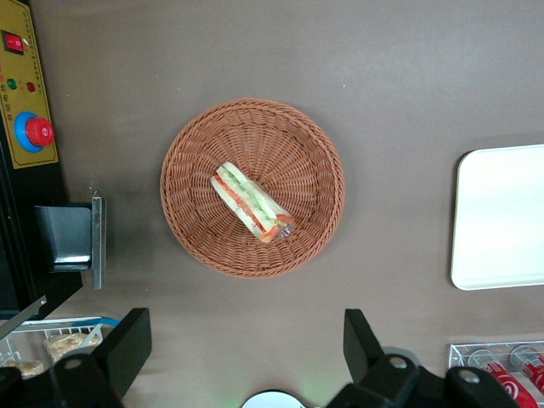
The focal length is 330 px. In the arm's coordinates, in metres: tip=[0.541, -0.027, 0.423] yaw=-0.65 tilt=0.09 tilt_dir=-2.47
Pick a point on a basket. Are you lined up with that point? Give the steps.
Basket: at (195, 127)
Going straight down, the gripper lands at: (270, 179)
Offset right in the picture ≈ -0.112 m
Offset up in the picture ≈ 0.087 m
Picture right, in the arm's axes = (cos(yaw), sin(yaw)) = (cos(-0.65), sin(-0.65)) = (0.796, -0.605)
Picture up, in the arm's axes = (-sin(yaw), cos(yaw)) = (0.605, 0.796)
Move = offset right × picture right + offset up × picture up = -0.112 × (0.796, -0.605) + 0.087 × (0.605, 0.796) = (-0.037, 0.137) m
Goal = tip + move = (0.541, -0.027) + (-0.037, 0.137) = (0.504, 0.110) m
Length of the move = √((-0.037)² + 0.137²) = 0.142 m
Lined up (within 0.02 m)? 0.142 ≥ 0.02, so no
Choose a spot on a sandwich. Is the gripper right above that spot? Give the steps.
Sandwich: at (252, 201)
Going straight down, the gripper lands at: (270, 179)
Offset right in the picture ≈ -0.024 m
Offset up in the picture ≈ -0.020 m
Picture right, in the arm's axes = (cos(yaw), sin(yaw)) = (cos(-0.65), sin(-0.65)) = (0.796, -0.605)
Picture up, in the arm's axes = (-sin(yaw), cos(yaw)) = (0.605, 0.796)
Move = offset right × picture right + offset up × picture up = -0.024 × (0.796, -0.605) + (-0.020) × (0.605, 0.796) = (-0.031, -0.001) m
Goal = tip + move = (0.541, -0.027) + (-0.031, -0.001) = (0.510, -0.028) m
Length of the move = √((-0.031)² + (-0.001)²) = 0.031 m
Lined up (within 0.02 m)? 0.031 ≥ 0.02, so no
